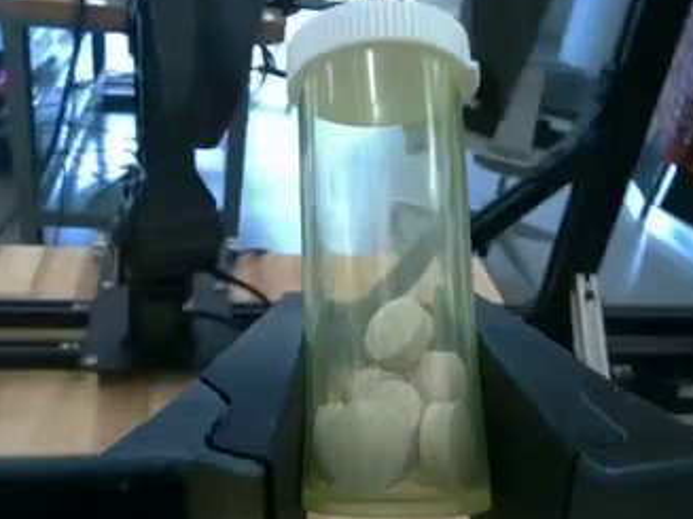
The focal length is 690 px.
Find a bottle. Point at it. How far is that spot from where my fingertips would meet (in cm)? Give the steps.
Where the fingertips would meet: at (371, 323), depth ≈ 11.0 cm
Bottle: at (382, 73), depth ≈ 8.9 cm
Ahead = object depth − fingertip depth = 8.9 − 11.0 = -2.1 cm
Right of the fingertips ≈ 0.0 cm
Down from the fingertips ≈ -3.6 cm
Straight-line distance = √(ahead² + right² + down²) = √((-2.1)² + 0.0² + (-3.6)²) = 4.2 cm
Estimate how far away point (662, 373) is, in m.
0.674
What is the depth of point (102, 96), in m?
2.645
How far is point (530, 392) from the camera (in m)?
0.070
